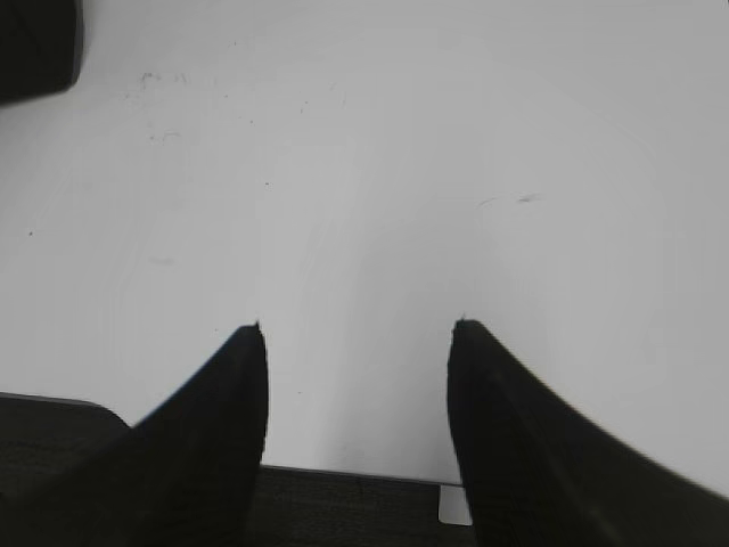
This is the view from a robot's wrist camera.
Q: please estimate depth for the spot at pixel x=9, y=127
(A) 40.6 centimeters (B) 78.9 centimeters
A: A
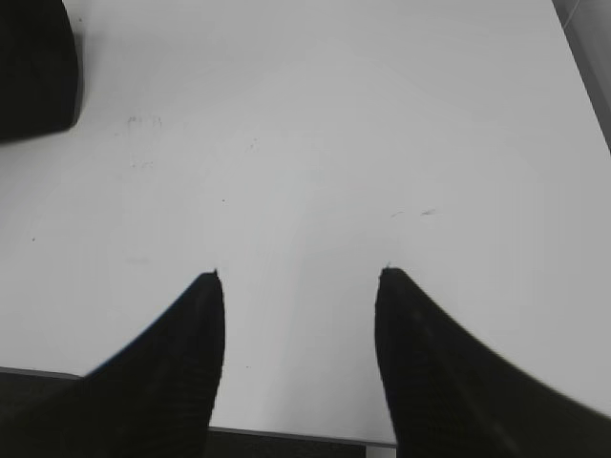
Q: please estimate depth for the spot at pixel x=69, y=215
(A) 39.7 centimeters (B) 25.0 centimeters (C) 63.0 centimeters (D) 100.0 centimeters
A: A
